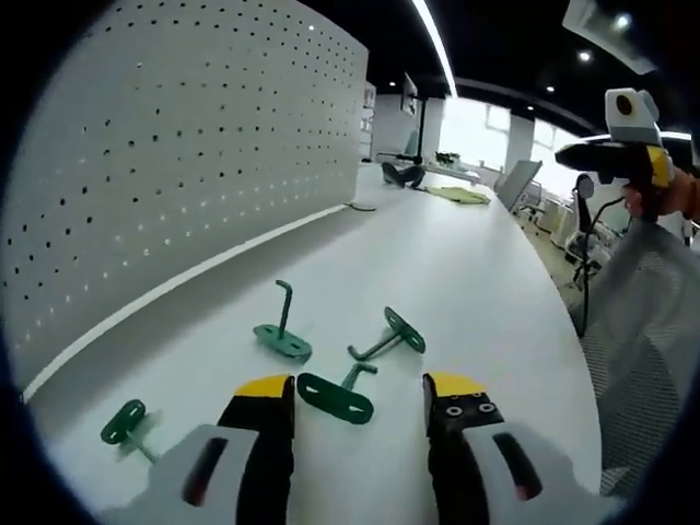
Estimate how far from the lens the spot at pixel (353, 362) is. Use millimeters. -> 147 millimeters
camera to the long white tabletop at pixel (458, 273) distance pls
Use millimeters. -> 265 millimeters
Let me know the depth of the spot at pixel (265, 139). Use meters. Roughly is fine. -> 0.24 meters
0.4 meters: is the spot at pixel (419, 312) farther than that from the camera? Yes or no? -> No
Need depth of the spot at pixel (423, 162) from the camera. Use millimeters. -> 3052 millimeters
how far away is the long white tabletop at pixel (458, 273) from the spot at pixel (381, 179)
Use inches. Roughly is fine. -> 30 inches
